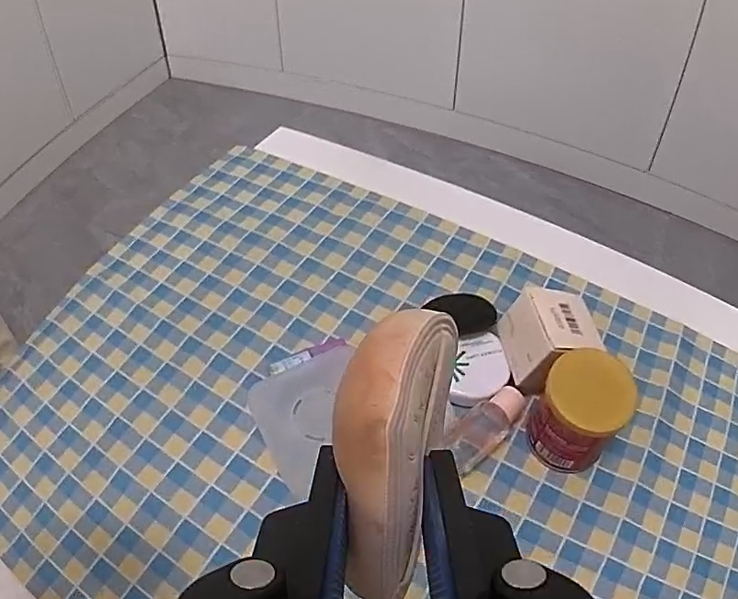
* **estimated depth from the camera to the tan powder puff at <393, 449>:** 9.6 cm
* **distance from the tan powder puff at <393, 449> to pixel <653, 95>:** 115.6 cm
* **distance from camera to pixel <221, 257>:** 45.5 cm
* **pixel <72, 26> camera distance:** 116.9 cm
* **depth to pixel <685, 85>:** 94.4 cm
